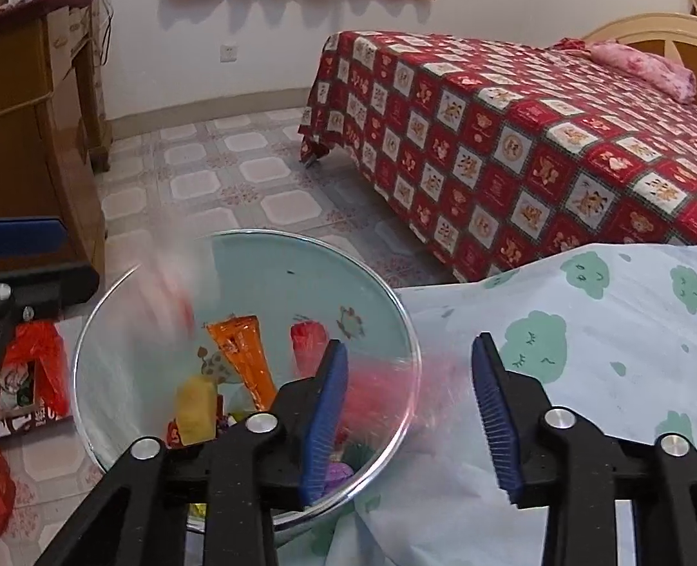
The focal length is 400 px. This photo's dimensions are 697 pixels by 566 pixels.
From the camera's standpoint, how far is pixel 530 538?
13.7 centimetres

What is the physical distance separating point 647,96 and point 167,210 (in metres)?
1.952

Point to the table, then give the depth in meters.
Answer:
(636, 373), 0.207 meters

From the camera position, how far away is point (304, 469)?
0.240ft

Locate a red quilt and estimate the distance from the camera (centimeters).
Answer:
[540, 148], 62.5 centimeters

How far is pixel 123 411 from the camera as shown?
249 millimetres

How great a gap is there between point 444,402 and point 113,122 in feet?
6.900

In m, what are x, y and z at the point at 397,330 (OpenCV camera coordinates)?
(0.031, 0.031, 0.255)

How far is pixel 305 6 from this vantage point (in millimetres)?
1716

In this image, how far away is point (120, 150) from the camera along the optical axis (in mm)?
1632

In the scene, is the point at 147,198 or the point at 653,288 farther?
the point at 147,198

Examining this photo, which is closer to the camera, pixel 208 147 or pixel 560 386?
pixel 560 386

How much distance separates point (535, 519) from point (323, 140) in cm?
138.2

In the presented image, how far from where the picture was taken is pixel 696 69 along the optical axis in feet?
4.550

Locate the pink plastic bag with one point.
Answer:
(385, 386)

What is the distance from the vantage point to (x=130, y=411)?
260mm

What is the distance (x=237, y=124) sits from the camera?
6.178 ft

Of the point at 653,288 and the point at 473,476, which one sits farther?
the point at 653,288

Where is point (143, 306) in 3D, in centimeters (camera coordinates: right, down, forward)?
(-15.9, 2.1, 28.0)

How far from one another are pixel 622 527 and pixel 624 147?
64.7 cm
